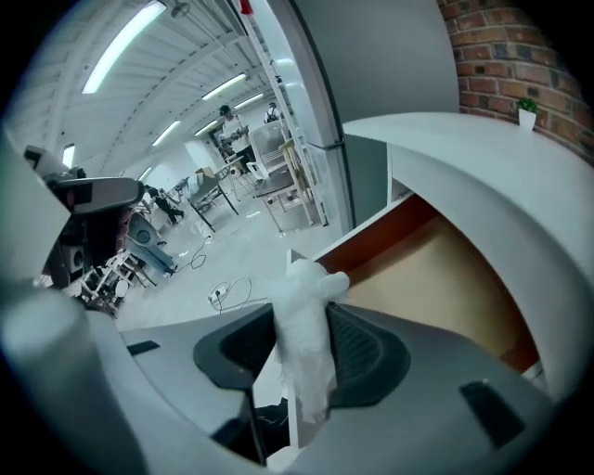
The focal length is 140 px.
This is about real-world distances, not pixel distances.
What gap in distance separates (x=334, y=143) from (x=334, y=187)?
125 mm

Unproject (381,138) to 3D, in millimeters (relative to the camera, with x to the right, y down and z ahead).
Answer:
(69, -83, 94)

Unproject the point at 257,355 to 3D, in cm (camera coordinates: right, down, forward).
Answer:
(-2.6, 7.3, 7.0)

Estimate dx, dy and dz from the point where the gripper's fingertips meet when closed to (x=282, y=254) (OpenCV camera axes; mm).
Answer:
(-135, 85, 1029)

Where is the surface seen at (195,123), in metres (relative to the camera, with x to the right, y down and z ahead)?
(-3.323, -3.620, 3.124)

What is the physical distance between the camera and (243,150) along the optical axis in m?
2.086

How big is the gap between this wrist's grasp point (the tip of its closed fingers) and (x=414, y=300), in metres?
0.227

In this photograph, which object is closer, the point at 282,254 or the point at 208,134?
the point at 282,254

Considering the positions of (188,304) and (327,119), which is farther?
(188,304)

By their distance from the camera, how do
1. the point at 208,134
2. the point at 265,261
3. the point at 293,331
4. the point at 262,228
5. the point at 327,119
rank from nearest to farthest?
the point at 293,331
the point at 327,119
the point at 265,261
the point at 262,228
the point at 208,134

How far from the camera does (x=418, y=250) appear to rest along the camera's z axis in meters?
0.228

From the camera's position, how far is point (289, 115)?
63.0cm

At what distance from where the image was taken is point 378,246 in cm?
27.2

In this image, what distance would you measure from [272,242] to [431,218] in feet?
3.880

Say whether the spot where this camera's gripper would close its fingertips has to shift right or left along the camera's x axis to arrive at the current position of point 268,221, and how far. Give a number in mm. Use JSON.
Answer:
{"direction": "left", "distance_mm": 349}

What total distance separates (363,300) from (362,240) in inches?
4.83

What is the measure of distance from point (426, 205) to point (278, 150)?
5.111 ft

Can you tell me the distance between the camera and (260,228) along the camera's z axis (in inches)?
60.31

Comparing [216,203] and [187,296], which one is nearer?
[187,296]

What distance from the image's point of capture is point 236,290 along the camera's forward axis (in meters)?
1.053

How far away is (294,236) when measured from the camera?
1230 millimetres

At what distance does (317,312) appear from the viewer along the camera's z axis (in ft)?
0.301

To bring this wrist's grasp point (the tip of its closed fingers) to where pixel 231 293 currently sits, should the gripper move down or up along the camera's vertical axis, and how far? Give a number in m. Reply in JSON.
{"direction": "down", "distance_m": 0.406}

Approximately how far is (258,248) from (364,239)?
1179 millimetres

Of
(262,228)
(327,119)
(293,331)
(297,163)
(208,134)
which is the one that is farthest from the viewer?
(208,134)

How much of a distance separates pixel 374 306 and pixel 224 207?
3003mm

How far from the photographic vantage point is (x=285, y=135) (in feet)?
4.138
